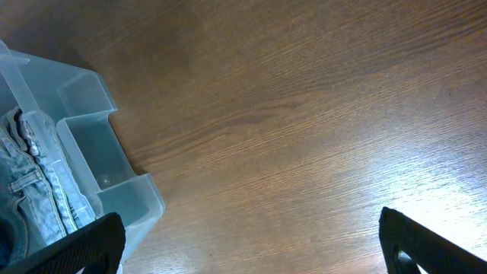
### Please report the left/right offset of the container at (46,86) from the gripper. (Unit: meters)
left: 0.263

### How far forward must the end effector still travel before its fingertips come level with the container in meters?
0.252

